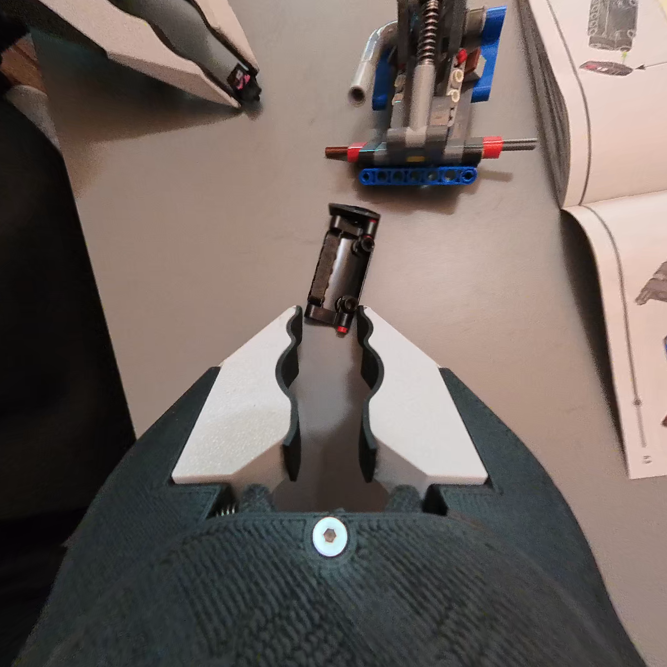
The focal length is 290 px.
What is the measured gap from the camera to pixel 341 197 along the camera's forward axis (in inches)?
6.44

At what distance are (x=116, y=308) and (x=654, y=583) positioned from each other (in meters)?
0.30

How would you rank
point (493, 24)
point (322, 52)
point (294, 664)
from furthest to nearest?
point (322, 52) → point (493, 24) → point (294, 664)

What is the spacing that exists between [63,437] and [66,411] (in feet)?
0.05

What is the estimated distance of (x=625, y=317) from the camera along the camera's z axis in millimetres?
130

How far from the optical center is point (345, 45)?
17.0 centimetres

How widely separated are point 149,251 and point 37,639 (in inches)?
7.04

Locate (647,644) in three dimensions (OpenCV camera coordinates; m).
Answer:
(0.137, 0.136, 0.128)

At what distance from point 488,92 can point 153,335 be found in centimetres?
21.5

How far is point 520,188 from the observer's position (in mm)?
151

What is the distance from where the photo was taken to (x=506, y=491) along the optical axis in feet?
0.20

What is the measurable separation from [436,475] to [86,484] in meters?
0.23

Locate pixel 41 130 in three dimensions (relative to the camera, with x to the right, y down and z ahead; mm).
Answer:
(-213, -148, 210)

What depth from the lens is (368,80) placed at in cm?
11.7

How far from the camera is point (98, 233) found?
18.2 centimetres

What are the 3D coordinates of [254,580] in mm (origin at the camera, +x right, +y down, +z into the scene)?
(-12, 38, 44)

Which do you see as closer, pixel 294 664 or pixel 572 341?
pixel 294 664

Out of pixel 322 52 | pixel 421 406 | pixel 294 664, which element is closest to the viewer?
pixel 294 664

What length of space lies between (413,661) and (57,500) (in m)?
0.23

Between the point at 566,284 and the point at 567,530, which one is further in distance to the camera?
the point at 566,284

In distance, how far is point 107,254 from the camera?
0.18m

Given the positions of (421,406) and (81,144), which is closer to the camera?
(421,406)

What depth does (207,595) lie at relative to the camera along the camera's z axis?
0.140ft
